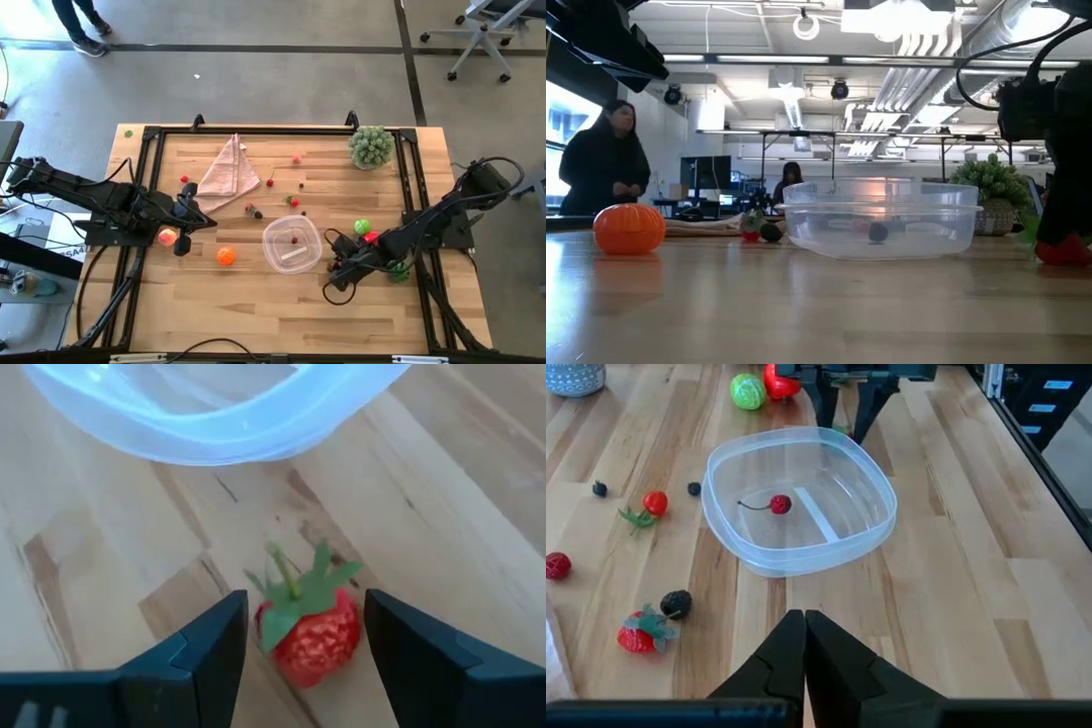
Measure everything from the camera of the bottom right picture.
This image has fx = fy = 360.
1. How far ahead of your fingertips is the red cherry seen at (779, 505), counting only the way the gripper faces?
Approx. 27.7 centimetres
